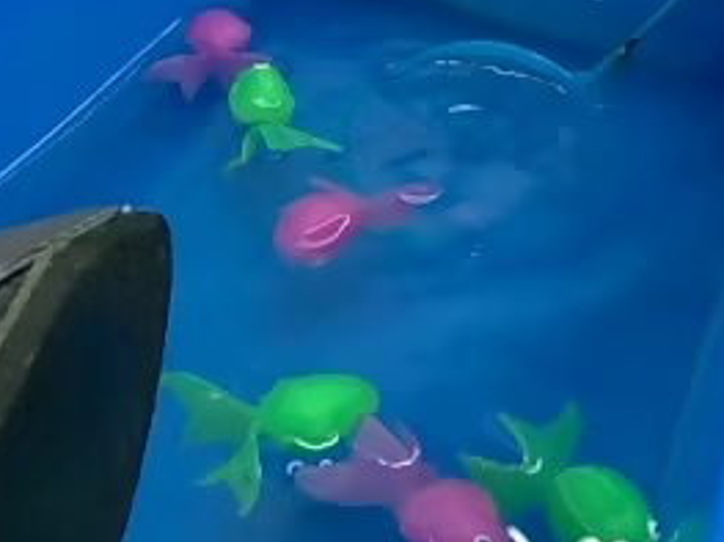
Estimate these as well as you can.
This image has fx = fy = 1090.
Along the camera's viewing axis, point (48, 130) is 272 millimetres out.
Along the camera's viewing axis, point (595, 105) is 314 millimetres out.
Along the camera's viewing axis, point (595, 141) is 302 millimetres out.
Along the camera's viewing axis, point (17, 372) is 65 millimetres out.
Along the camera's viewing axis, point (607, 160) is 296 millimetres out.
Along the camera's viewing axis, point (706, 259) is 266 millimetres out.
